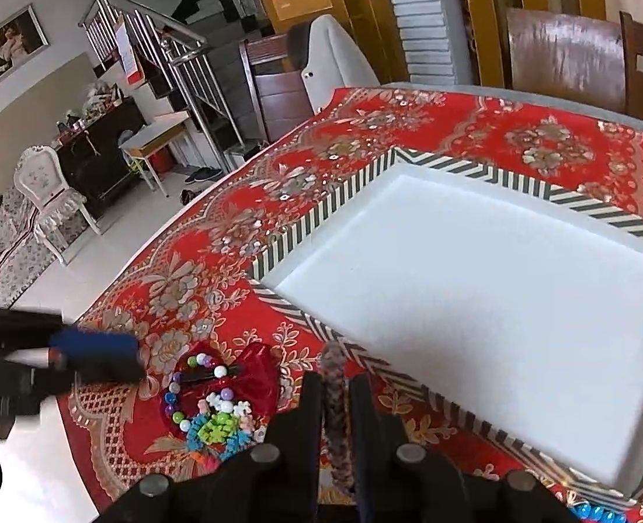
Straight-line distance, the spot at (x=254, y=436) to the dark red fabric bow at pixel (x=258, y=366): 5.3 cm.
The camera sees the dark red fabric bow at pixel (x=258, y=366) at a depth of 25.8 cm.
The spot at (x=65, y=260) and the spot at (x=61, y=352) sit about 317.5 cm from each other.
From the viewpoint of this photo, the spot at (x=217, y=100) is 221.9 cm away.
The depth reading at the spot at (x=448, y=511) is 5.6 cm.
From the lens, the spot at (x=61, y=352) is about 16.5 cm away.
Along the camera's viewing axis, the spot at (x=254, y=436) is 22.8 cm out.
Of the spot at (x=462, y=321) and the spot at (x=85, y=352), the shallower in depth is the spot at (x=85, y=352).
